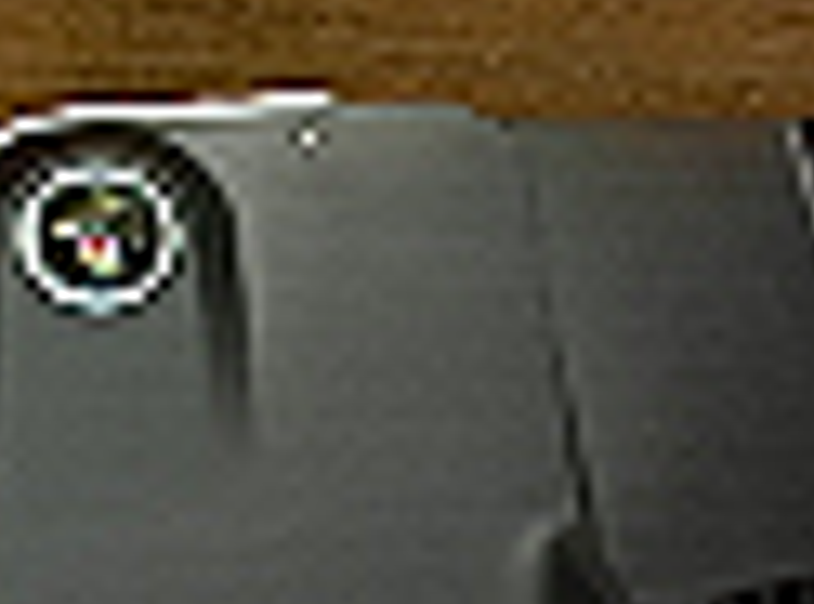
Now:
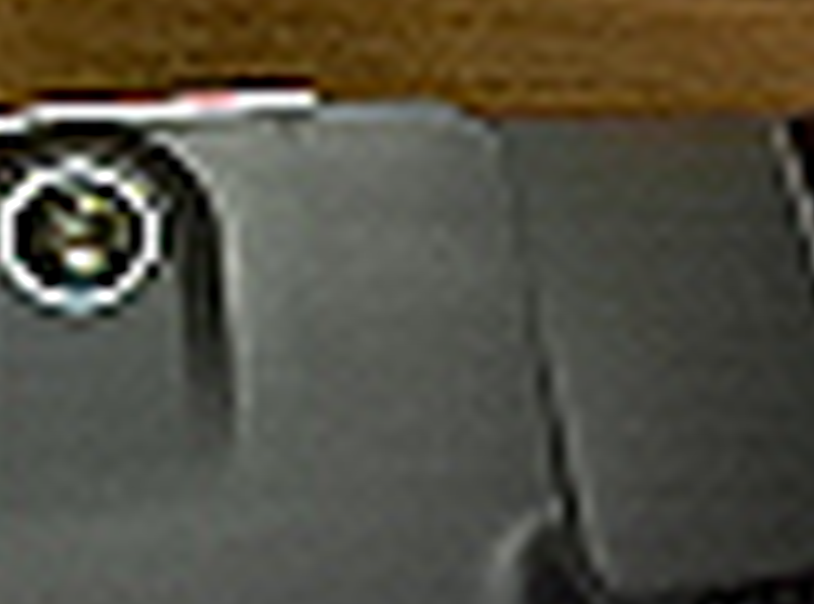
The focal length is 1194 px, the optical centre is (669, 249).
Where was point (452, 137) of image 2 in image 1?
[467, 138]
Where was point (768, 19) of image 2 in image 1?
[780, 17]
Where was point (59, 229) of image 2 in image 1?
[82, 229]
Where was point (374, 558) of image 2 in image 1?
[390, 558]
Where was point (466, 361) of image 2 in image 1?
[480, 362]
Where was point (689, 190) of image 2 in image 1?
[702, 190]
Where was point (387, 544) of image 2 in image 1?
[403, 545]
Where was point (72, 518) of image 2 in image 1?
[91, 518]
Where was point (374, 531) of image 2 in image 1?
[390, 531]
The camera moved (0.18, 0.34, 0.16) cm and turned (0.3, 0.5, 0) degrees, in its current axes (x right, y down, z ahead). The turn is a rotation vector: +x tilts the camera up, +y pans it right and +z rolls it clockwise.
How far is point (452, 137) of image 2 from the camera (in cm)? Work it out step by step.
Same point in image 1: (467, 138)
Lens distortion: small
Corrected for the turn = (467, 138) rotated by (-0.3, -0.5, 0) degrees = (456, 144)
Disparity in y = 144 - 137 = 7 px, too small to triangulate
Estimated depth ≈ 52.8 cm
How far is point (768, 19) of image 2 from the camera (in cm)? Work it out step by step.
Same point in image 1: (780, 17)
Lens distortion: small
Corrected for the turn = (780, 17) rotated by (-0.3, -0.5, 0) degrees = (769, 24)
Disparity in y = 24 - 19 = 5 px, too small to triangulate
Estimated depth ≈ 91.1 cm
